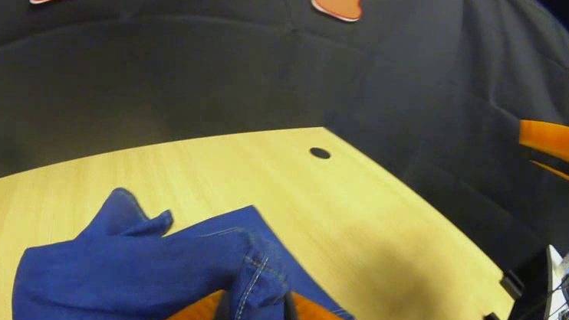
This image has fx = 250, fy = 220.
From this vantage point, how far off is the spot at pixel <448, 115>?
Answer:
Approx. 65.7cm
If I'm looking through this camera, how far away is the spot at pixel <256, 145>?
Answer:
Approx. 55.4cm
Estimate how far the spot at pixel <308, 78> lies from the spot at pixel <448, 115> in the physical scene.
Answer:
Approx. 50.0cm
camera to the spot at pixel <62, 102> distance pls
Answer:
Approx. 29.3cm
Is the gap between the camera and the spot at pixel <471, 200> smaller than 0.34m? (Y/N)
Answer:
N
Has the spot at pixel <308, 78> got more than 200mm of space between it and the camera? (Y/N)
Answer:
Y
